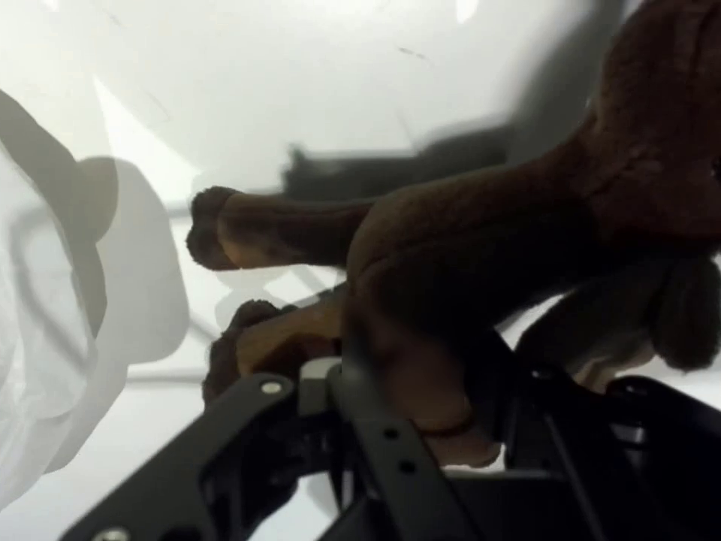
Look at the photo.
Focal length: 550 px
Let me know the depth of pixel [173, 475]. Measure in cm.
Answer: 9.0
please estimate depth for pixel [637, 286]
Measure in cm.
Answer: 14.2
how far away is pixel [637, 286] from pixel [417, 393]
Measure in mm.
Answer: 60
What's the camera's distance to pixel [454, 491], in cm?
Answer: 8.4
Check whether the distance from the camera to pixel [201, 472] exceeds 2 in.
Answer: Yes.
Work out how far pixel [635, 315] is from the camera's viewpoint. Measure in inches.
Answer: 5.7
